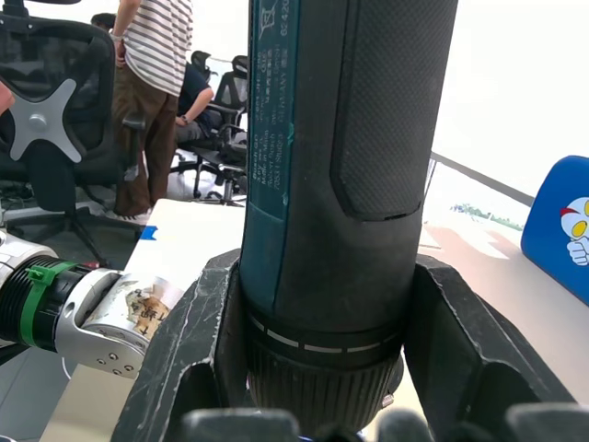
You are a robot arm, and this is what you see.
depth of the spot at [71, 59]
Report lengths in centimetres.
Roughly 114.1cm.
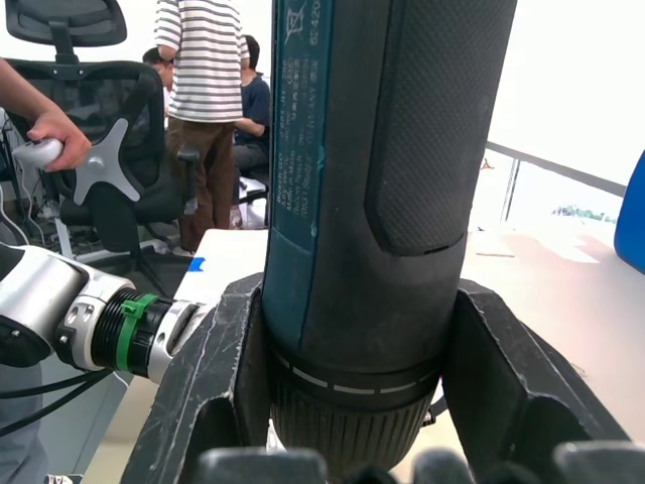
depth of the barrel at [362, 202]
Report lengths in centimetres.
Roughly 5.8cm.
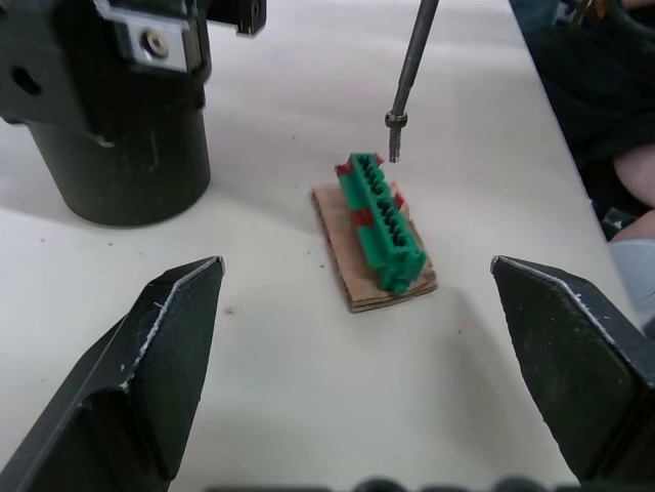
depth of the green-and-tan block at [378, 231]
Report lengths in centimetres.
Roughly 10.7cm.
